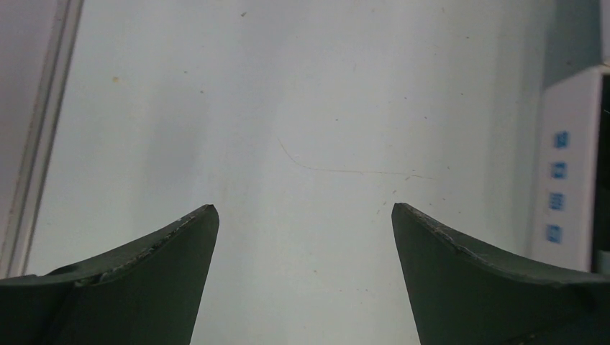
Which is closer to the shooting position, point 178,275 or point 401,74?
point 178,275

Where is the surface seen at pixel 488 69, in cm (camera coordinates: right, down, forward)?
(19.2, -11.0, 32.6)

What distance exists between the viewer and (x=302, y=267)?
0.310 m

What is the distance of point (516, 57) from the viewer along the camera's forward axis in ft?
1.072

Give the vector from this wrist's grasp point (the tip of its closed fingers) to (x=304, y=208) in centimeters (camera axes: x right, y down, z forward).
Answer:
(-0.1, 1.7, 16.4)

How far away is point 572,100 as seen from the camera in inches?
10.92

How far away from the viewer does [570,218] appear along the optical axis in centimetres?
26.3

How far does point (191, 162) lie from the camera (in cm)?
31.6

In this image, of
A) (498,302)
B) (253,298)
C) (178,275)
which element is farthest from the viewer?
(253,298)

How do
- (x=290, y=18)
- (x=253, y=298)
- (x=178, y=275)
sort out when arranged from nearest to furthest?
(x=178, y=275), (x=253, y=298), (x=290, y=18)

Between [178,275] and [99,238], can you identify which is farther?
[99,238]

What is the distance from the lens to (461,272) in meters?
0.083

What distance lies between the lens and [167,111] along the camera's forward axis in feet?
1.048

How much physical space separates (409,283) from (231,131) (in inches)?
9.58

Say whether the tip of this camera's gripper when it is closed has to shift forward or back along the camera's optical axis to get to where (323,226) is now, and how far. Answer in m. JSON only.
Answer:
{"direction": "forward", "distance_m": 0.163}

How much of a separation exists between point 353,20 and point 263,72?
0.111 metres

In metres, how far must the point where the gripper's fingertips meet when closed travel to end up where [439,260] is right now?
0.068

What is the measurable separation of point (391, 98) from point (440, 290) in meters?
0.258

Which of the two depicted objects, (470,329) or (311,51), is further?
(311,51)

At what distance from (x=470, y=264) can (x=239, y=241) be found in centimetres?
26.1

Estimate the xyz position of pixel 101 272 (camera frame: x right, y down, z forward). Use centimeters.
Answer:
(-4.8, 2.3, 7.1)

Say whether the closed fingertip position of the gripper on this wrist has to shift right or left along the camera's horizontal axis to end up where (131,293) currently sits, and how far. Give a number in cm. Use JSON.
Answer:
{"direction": "left", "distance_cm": 4.3}

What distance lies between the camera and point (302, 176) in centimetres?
31.6

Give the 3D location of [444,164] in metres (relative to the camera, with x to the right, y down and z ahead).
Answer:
(0.141, -0.008, 0.318)

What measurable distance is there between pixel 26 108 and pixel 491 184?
519 mm

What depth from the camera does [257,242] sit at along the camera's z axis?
0.311 metres

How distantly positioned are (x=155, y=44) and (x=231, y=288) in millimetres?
265
